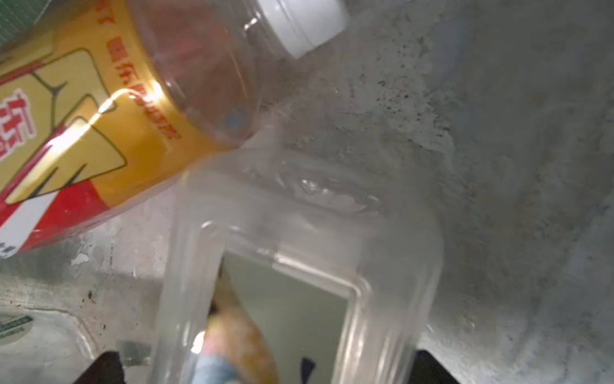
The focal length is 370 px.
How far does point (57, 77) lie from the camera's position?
0.083 m

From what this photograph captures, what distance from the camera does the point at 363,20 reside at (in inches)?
4.69

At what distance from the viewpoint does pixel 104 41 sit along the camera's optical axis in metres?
0.078

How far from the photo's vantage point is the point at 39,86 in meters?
0.085

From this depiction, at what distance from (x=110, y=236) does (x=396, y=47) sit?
0.135 m

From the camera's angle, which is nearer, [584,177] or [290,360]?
[290,360]

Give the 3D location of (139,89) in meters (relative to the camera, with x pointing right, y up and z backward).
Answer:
(-0.039, 0.022, -0.081)

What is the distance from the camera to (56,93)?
0.275 ft

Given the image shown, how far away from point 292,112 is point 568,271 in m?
0.091

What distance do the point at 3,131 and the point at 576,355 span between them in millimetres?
168

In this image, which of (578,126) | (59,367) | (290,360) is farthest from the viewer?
(59,367)

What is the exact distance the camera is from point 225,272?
7.4 cm

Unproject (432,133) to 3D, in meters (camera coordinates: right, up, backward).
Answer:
(0.037, 0.017, -0.119)

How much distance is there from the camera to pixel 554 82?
11.0 centimetres

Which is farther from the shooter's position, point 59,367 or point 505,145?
point 59,367

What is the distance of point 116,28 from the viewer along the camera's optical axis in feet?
0.253

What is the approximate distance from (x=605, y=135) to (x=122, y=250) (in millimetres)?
170

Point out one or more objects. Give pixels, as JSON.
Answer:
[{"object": "clear bottle", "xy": [295, 246]}]
